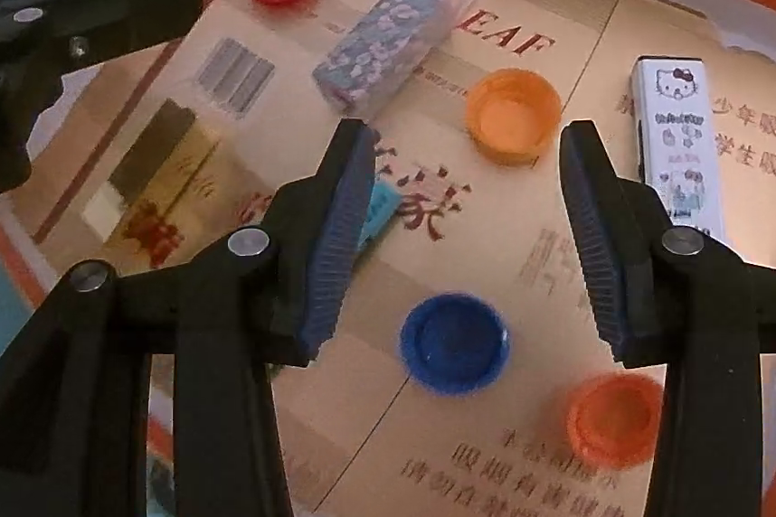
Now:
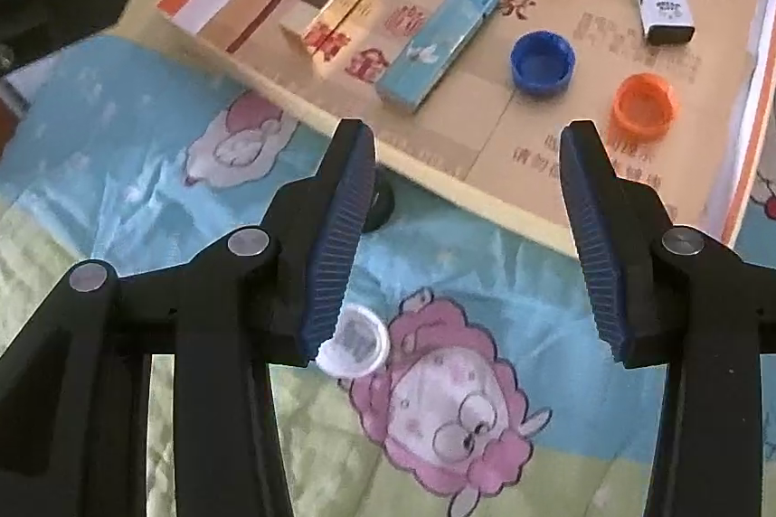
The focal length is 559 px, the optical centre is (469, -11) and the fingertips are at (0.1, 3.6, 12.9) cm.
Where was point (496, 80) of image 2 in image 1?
[385, 350]
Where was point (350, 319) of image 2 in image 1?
out of view
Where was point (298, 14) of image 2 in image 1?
[102, 206]
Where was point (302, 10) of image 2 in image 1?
[107, 199]
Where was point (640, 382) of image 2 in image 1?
out of view
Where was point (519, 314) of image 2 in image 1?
out of view
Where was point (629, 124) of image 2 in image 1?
[592, 437]
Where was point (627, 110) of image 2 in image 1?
[590, 420]
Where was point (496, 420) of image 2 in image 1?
out of view
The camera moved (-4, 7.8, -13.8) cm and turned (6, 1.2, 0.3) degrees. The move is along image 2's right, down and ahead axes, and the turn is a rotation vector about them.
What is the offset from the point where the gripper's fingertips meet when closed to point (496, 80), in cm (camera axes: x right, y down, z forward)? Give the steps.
Same point in image 1: (385, 350)
Lens distortion: too large to triangulate
Depth ≈ 26.7 cm
Right of the camera = (x − centre x) × depth / focal length = (496 − 469) × 26.7 / 559 = 1.3 cm
Down from the camera = (y − centre y) × depth / focal length = (80 − (-11)) × 26.7 / 559 = 4.3 cm
From the fingertips = (right, down, depth) − fingertips = (1.3, 4.3, 26.7) − (0.1, 3.6, 12.9) = (1.2, 0.7, 13.8) cm
Between the fingers? no
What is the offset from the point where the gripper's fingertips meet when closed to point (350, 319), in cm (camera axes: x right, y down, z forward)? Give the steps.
Same point in image 1: out of view, so can't triangulate
Depth ≈ 18.9 cm
Right of the camera ≈ -4.7 cm
Down from the camera ≈ 13.0 cm
From the fingertips = (right, down, depth) − fingertips = (-4.7, 13.0, 18.9) − (0.1, 3.6, 12.9) = (-4.8, 9.4, 6.0) cm
Between the fingers? no
